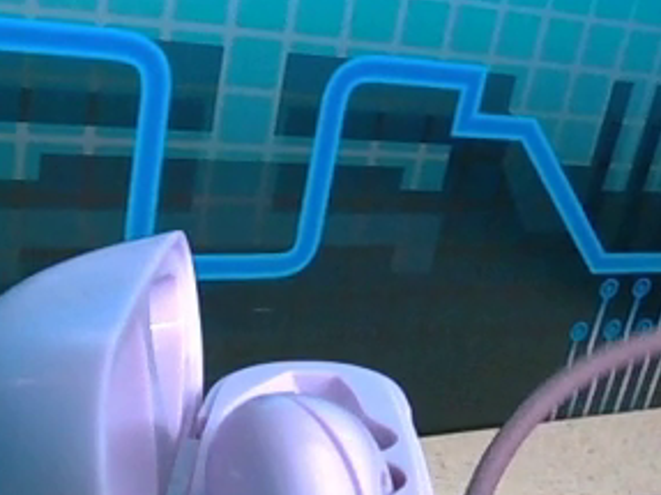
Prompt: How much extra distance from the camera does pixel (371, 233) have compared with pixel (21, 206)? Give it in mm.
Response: 116 mm, approximately.

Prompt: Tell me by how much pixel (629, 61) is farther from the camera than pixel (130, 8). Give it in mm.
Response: by 171 mm

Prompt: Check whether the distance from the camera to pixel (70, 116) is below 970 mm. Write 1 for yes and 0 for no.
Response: 1

